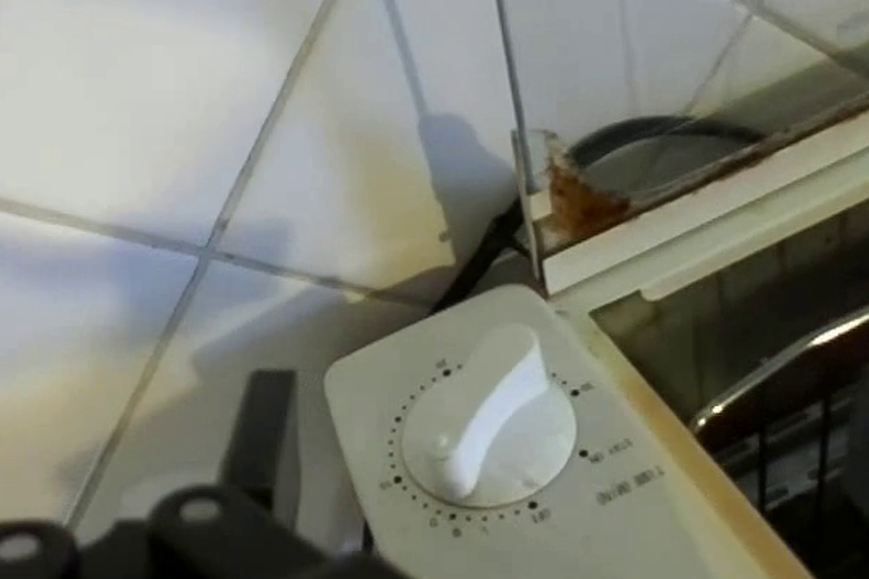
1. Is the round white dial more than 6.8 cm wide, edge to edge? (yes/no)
No
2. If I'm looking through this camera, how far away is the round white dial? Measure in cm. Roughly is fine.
I'd estimate 23 cm.
